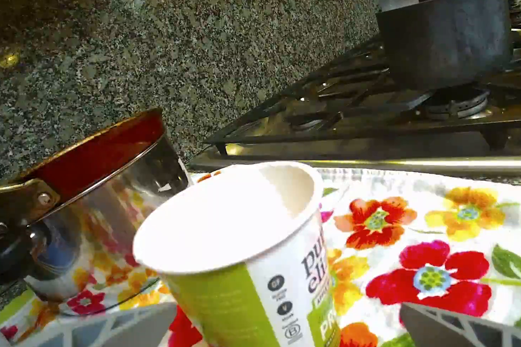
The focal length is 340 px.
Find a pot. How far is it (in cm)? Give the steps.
Position in the image: (443, 41)
Edges: (385, 52), (510, 23)
Apparent span = sqrt((510 - 385)^2 + (52 - 23)^2) = 128 px
Real span ≈ 13.4 cm
Depth = focal length * real span / apparent span = 340 * 13.4 / 128 = 35.6 cm
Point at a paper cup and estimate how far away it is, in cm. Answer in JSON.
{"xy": [266, 329], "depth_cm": 13.7}
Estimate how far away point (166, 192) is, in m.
0.30
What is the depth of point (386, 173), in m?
0.30
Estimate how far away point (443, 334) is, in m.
0.09
